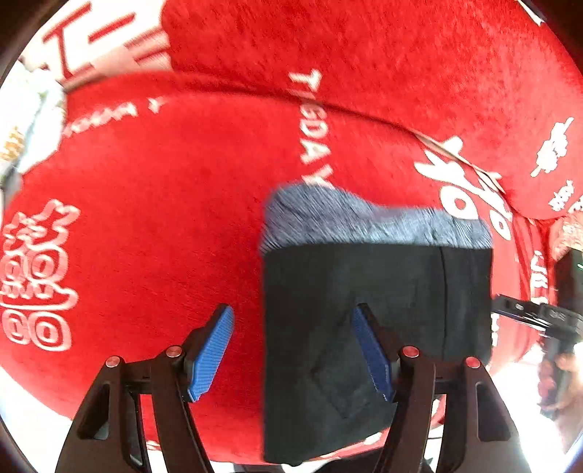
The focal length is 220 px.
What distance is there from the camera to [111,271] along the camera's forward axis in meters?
0.180

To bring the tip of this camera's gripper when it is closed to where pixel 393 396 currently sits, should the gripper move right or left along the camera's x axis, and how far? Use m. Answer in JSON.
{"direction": "right", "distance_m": 0.037}

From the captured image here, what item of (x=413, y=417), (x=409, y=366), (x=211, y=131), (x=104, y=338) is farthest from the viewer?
(x=211, y=131)

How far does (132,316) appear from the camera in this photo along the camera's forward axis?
7.00 inches

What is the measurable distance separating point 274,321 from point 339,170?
172mm

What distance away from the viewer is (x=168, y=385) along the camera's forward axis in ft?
0.182

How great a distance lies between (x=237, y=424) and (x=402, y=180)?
31.2 centimetres

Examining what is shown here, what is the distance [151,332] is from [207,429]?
108 millimetres

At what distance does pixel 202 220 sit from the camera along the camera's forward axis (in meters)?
0.213

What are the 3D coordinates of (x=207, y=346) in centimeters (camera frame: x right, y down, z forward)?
(-3.2, 4.0, 8.0)

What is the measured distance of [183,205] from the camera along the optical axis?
0.697 feet

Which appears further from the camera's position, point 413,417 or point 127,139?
point 127,139

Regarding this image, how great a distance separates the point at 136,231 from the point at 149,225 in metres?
0.017

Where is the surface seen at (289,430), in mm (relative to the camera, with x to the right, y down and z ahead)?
(2, 127, 118)

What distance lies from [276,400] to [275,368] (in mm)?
24

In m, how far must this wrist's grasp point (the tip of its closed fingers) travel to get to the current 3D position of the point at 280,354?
0.035

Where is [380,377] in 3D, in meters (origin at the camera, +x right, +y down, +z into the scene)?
(0.035, 0.049, 0.069)

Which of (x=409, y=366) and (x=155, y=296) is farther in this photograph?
(x=155, y=296)

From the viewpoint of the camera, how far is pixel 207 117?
0.238 metres

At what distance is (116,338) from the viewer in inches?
6.60

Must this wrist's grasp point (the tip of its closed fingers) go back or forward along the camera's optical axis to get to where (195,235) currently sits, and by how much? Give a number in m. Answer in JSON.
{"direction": "forward", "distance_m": 0.079}

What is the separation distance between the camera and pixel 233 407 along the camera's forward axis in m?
0.157

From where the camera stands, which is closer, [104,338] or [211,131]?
[104,338]

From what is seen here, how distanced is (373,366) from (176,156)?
262 mm

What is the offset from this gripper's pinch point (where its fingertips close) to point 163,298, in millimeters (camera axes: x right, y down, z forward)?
(-119, 15, 59)

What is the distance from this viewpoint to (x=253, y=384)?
16.7 cm

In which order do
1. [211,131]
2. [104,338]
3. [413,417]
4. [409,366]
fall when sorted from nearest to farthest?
[413,417] < [409,366] < [104,338] < [211,131]
